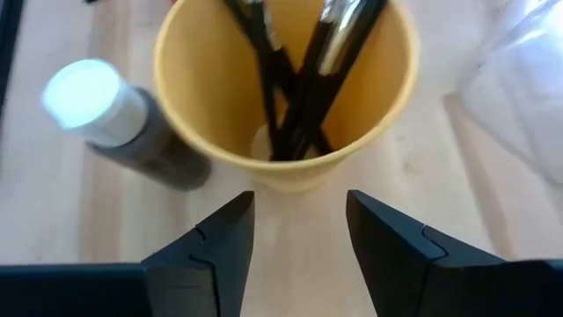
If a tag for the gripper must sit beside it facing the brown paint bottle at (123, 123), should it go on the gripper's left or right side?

left

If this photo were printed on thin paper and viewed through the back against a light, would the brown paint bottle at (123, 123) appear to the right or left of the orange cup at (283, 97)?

right

